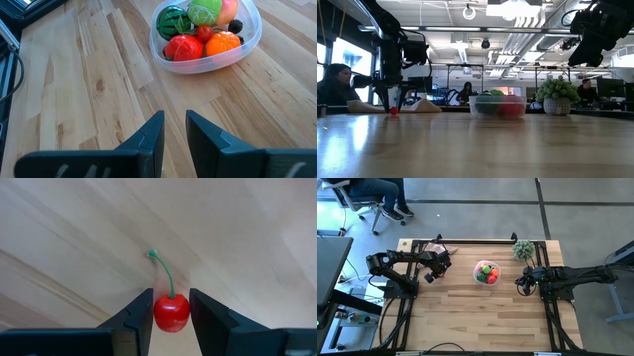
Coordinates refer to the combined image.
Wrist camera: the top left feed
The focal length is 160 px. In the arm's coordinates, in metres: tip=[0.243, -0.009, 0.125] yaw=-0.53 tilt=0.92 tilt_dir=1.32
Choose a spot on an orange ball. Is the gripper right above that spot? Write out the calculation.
Orange ball: pixel (222, 43)
Where the gripper would land: (202, 150)
Gap right in the picture: about 0.055 m
Gap up in the picture: about 0.154 m
Picture right, in the arm's axes = (cos(yaw), sin(yaw)) = (cos(-0.53), sin(-0.53)) = (0.863, -0.506)
Picture up, in the arm's axes = (-sin(yaw), cos(yaw)) = (0.506, 0.863)
Move = gap right * picture right + gap up * picture up = 0.055 * (0.863, -0.506) + 0.154 * (0.506, 0.863) = (0.125, 0.105) m
New position = tip + move = (0.243, -0.009) + (0.125, 0.105) = (0.368, 0.096) m
Distance to move = sqrt(0.125^2 + 0.105^2) = 0.163 m
Lined up (within 0.02 m)? 0.163 >= 0.02, so no
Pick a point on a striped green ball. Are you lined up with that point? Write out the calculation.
Striped green ball: pixel (173, 21)
Where the gripper would land: (202, 150)
Gap right in the picture: about -0.017 m
Gap up in the picture: about 0.202 m
Picture right, in the arm's axes = (cos(yaw), sin(yaw)) = (cos(-0.53), sin(-0.53)) = (0.863, -0.506)
Picture up, in the arm's axes = (-sin(yaw), cos(yaw)) = (0.506, 0.863)
Move = gap right * picture right + gap up * picture up = -0.017 * (0.863, -0.506) + 0.202 * (0.506, 0.863) = (0.088, 0.183) m
New position = tip + move = (0.243, -0.009) + (0.088, 0.183) = (0.331, 0.174) m
Distance to move = sqrt(0.088^2 + 0.183^2) = 0.203 m
Lined up (within 0.02 m)? 0.203 >= 0.02, so no
